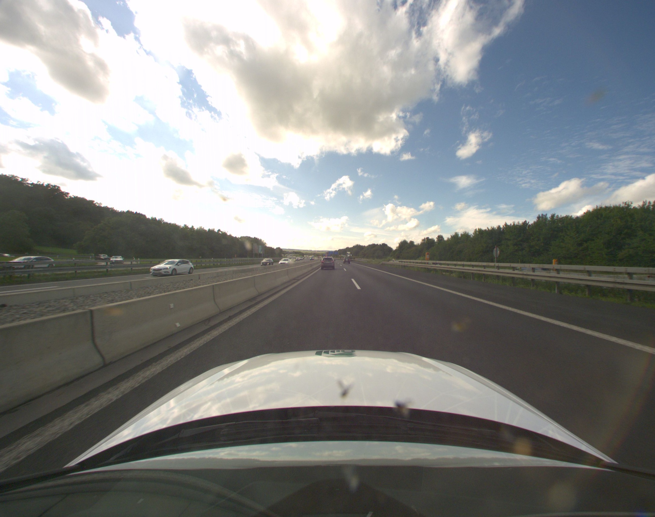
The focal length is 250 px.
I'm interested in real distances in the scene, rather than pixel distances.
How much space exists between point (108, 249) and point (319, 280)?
3376 inches

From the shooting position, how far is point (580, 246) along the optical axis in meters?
45.8

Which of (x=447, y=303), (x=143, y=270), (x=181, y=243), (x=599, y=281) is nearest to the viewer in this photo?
(x=447, y=303)

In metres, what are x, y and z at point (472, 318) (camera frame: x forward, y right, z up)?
(5.97, 3.43, -1.48)

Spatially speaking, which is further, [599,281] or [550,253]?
[550,253]

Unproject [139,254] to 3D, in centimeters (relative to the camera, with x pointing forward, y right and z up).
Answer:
(7114, -5584, 74)

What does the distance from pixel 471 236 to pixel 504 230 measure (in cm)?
1056

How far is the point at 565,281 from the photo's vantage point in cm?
1014

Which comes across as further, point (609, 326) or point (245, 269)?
point (245, 269)

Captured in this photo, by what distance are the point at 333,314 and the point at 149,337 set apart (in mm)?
4017

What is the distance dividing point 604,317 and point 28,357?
34.5 feet

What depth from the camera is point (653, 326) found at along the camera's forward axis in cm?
518

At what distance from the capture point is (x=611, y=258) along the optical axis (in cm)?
4177

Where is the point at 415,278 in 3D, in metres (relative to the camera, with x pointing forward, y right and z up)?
(16.86, 5.73, -1.48)

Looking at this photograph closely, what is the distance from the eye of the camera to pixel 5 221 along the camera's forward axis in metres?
76.7

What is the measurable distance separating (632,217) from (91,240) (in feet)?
420

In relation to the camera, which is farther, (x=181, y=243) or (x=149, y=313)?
(x=181, y=243)

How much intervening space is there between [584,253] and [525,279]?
47.6 metres

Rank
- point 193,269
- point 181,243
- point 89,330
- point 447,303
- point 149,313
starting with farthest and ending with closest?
point 181,243, point 193,269, point 447,303, point 149,313, point 89,330

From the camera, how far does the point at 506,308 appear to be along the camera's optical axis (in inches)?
279

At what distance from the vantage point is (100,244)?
7292 cm

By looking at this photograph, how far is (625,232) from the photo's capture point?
39.9 meters

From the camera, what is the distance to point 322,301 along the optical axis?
8.69 m
